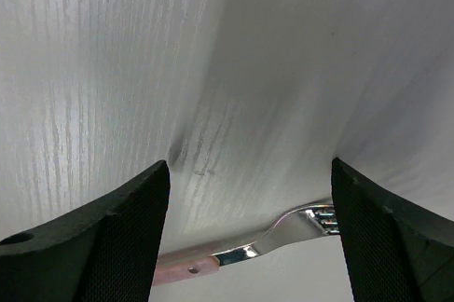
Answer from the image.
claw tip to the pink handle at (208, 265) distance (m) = 0.069
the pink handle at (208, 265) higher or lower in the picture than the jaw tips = lower
